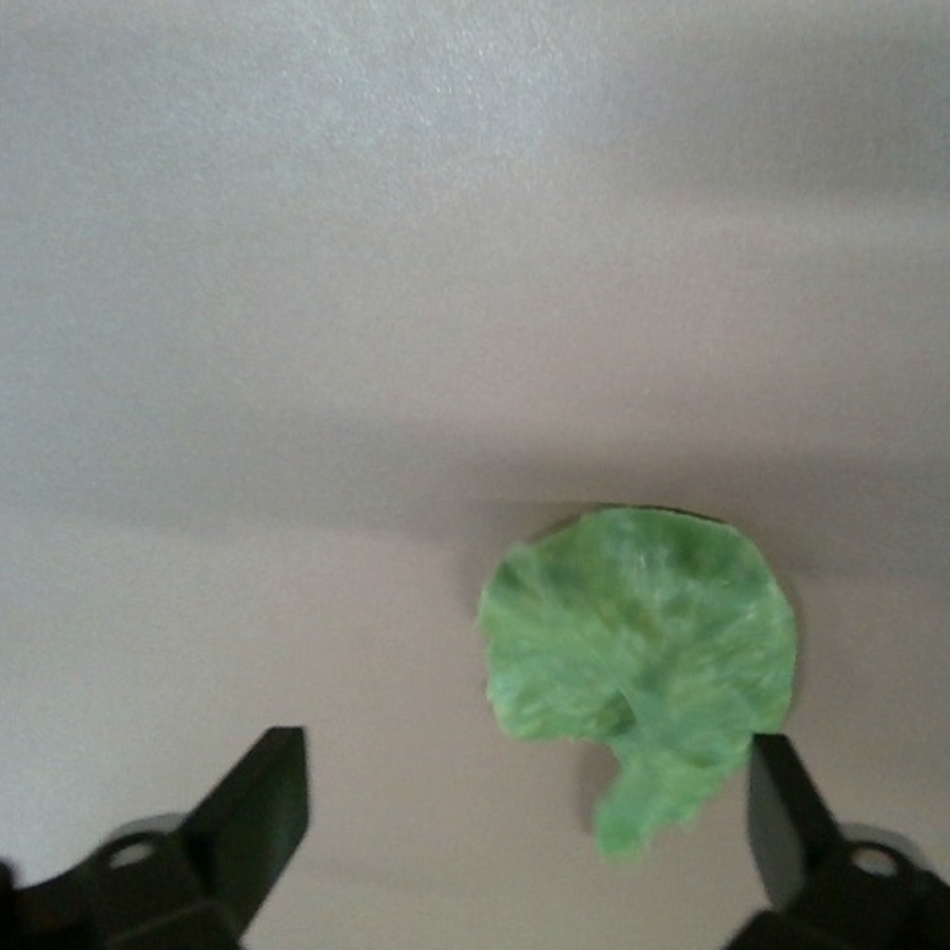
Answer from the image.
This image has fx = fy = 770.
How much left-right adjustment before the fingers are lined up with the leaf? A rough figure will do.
right by 3 cm
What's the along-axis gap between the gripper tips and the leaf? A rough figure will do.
~8 cm
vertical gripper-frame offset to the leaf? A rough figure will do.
up by 1 cm
